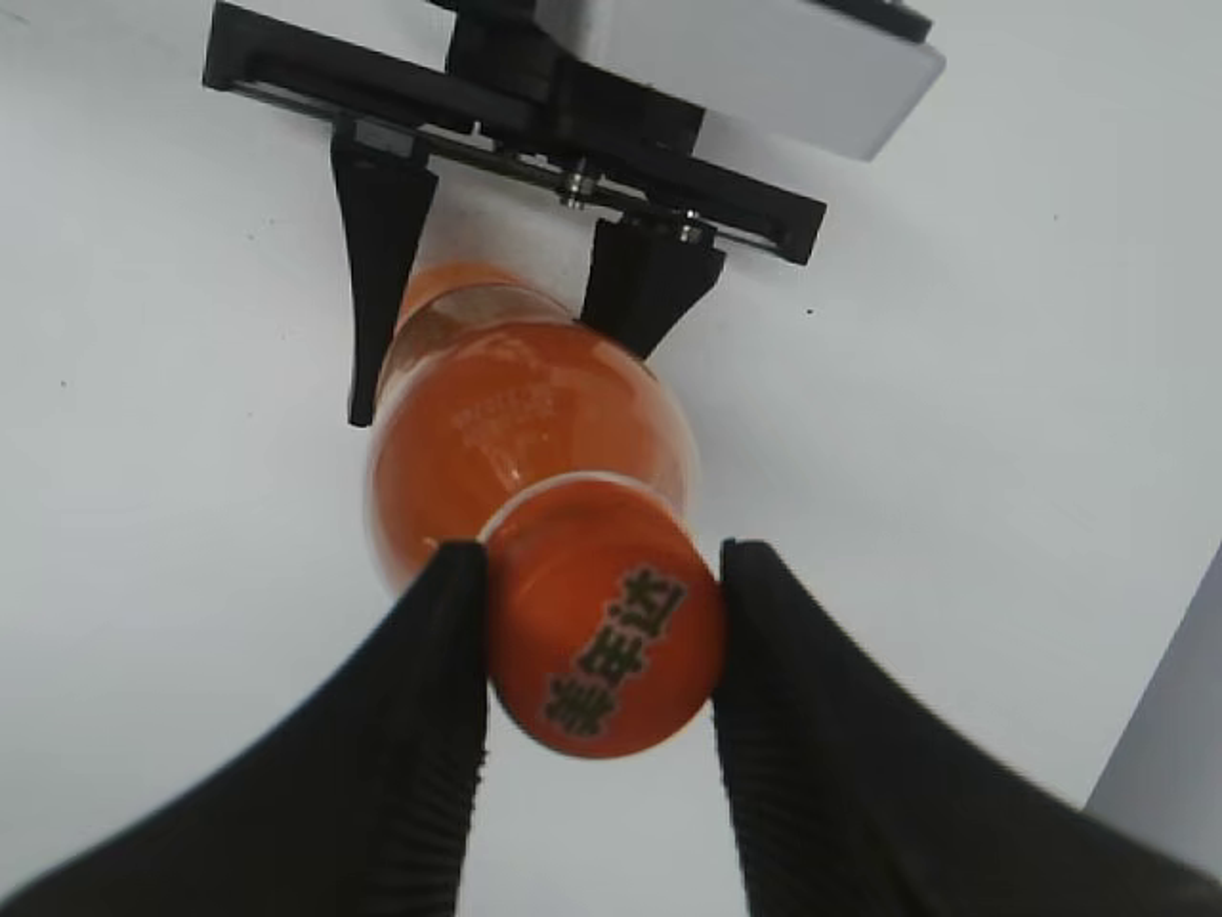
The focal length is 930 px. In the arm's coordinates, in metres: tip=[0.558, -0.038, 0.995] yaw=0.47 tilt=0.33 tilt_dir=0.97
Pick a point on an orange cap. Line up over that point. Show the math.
Orange cap: pixel (613, 660)
Where the gripper would land: (606, 620)
Error right in the picture ~ -0.004 m
Error up in the picture ~ 0.005 m (measured in the arm's xy plane; from this camera angle, the point appears below the landing spot)
Picture right, in the arm's axes = (cos(yaw), sin(yaw)) = (cos(0.47), sin(0.47)) = (0.892, 0.453)
Picture up, in the arm's axes = (-sin(yaw), cos(yaw)) = (-0.453, 0.892)
Move = error right * picture right + error up * picture up = -0.004 * (0.892, 0.453) + 0.005 * (-0.453, 0.892) = (-0.006, 0.003) m
New position = tip + move = (0.558, -0.038) + (-0.006, 0.003) = (0.552, -0.035) m
Length of the move = sqrt((-0.006)**2 + 0.003**2) = 0.007 m
Lined up before moving (within 0.02 m)? 0.007 < 0.02, so yes
